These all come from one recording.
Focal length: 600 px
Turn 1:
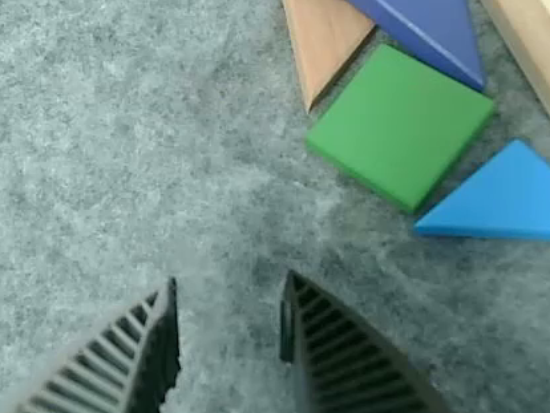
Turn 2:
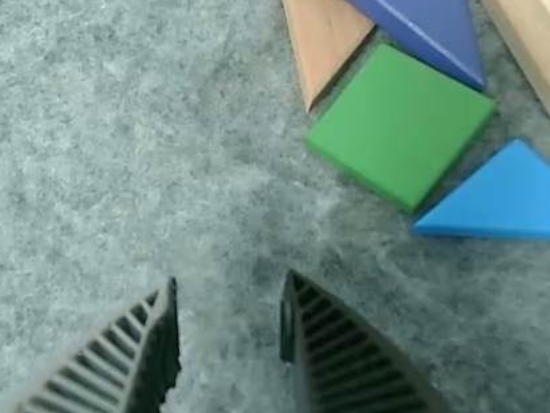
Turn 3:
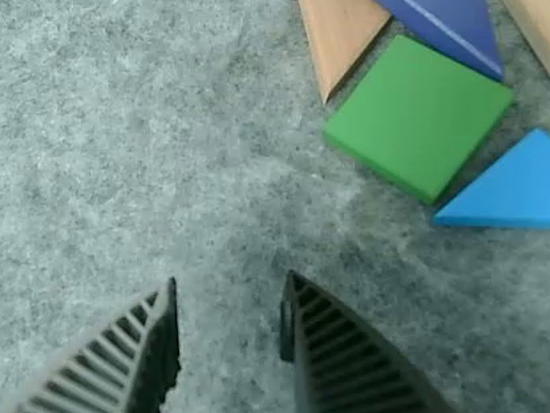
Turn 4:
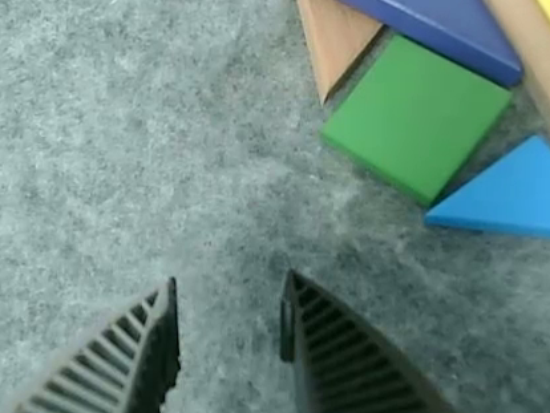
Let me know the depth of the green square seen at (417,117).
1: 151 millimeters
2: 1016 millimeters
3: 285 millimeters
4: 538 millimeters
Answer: 1
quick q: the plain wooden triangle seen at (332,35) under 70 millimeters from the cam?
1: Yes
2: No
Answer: 2
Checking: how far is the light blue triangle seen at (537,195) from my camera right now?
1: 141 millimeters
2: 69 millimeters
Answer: 1
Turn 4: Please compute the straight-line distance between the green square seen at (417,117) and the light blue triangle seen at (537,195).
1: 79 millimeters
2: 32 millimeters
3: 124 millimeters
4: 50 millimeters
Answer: 2
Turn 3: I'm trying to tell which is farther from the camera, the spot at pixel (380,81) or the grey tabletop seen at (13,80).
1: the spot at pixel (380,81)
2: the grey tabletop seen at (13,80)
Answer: 2
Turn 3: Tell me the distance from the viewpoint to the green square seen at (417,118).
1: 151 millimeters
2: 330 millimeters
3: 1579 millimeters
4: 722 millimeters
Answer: 1
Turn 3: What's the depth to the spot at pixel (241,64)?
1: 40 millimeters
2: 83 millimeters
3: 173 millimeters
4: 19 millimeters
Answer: 3
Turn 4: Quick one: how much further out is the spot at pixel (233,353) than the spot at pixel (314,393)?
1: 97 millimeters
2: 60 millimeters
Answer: 2
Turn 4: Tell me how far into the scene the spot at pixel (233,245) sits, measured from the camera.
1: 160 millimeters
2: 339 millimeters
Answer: 1
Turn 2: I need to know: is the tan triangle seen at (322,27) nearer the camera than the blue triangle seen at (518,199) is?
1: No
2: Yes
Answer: 1
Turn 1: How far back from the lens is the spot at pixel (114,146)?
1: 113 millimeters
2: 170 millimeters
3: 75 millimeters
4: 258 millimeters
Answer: 2
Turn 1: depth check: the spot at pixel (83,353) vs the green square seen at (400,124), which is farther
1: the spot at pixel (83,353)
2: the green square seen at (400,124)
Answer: 2
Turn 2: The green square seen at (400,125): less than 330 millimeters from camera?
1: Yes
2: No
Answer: 1
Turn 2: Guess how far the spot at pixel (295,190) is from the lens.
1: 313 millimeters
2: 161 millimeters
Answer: 2
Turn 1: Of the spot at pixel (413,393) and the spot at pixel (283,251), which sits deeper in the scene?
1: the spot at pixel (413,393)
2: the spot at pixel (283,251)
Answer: 2
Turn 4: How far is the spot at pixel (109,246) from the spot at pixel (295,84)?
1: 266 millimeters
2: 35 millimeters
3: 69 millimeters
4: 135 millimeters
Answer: 3
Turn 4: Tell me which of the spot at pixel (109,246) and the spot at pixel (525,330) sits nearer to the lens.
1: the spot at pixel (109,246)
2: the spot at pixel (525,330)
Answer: 2
